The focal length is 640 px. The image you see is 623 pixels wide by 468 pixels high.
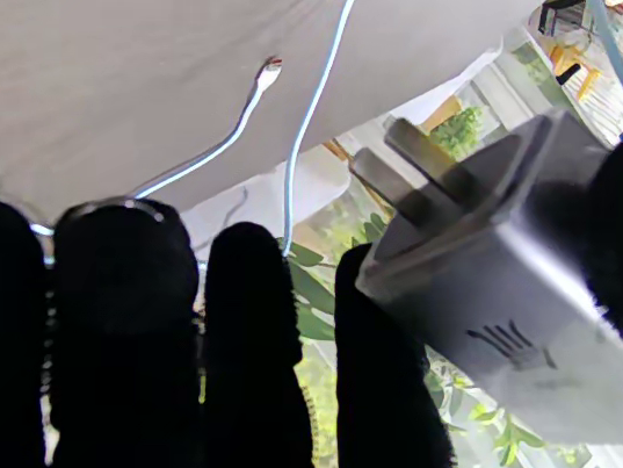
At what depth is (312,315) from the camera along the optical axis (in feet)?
1.977

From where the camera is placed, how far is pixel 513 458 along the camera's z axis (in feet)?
2.142

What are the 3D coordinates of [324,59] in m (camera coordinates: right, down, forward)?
(0.007, -0.118, 0.433)

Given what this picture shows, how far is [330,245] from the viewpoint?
64.8 cm

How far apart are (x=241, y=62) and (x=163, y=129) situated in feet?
0.192

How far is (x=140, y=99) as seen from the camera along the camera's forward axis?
11.67 inches

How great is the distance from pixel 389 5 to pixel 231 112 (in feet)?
0.405

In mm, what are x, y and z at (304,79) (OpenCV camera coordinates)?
(-6, -108, 446)

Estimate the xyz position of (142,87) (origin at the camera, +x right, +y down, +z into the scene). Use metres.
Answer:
(-0.078, -0.068, 0.283)

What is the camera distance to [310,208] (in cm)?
65.5

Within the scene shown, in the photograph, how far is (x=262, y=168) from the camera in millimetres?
617

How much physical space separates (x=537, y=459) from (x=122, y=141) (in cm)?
54.2

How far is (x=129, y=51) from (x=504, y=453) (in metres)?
0.554

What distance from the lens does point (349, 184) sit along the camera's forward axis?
0.702 metres

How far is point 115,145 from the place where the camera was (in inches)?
12.92

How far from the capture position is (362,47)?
463mm

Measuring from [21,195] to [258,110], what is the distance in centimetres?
18.7

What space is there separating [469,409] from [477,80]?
462 mm
